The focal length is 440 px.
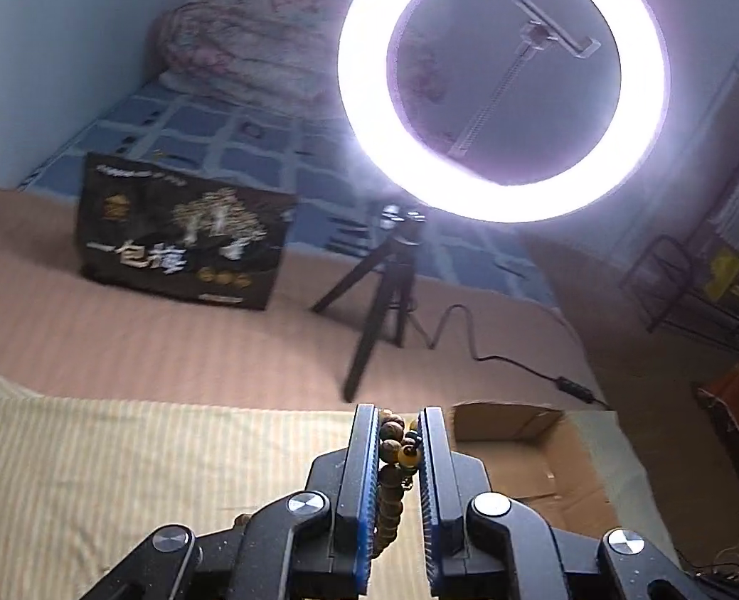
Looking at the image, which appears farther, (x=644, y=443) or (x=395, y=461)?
(x=644, y=443)

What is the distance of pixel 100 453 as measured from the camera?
11.67 inches

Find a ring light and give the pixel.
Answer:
[505,70]

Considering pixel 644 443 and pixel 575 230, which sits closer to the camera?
pixel 644 443

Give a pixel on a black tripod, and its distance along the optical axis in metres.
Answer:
(387, 301), 0.426 metres

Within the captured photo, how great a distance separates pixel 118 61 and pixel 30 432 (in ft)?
2.684

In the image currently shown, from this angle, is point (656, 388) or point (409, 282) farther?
point (656, 388)

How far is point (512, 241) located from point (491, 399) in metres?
0.530

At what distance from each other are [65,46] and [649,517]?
1.125 metres

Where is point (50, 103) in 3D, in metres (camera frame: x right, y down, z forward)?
(-0.535, -0.326, 0.530)

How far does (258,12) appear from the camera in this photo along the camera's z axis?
83.8cm

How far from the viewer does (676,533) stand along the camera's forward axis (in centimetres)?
83.4

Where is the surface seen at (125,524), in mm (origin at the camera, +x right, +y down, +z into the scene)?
(-190, 169, 265)

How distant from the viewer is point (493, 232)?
94.9 cm

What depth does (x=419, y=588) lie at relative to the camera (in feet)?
1.011

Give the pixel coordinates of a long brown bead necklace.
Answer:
(395,464)

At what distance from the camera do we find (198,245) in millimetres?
427

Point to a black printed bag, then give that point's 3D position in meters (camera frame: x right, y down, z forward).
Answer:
(181, 244), at (-0.195, -0.058, 0.423)

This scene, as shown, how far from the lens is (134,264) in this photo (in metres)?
0.418

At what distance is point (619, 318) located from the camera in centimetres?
161.6

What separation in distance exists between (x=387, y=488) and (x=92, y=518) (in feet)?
0.947
